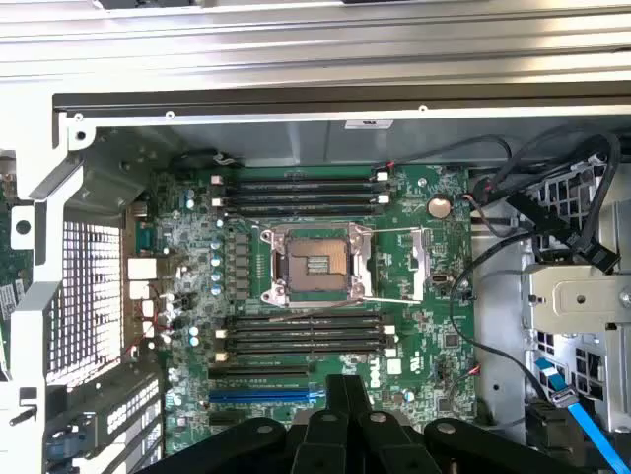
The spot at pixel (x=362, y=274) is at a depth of 349 mm.
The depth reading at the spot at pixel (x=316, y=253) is 357 mm.
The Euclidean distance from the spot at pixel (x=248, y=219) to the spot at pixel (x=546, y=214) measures 261 mm.
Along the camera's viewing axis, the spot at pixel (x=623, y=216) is 278 mm out.
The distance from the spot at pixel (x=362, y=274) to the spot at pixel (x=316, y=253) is 45 mm.
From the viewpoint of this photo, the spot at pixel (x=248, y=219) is 360 mm away.
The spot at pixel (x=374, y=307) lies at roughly 357 mm from the camera.
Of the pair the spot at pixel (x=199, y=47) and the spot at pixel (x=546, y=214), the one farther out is the spot at pixel (x=199, y=47).
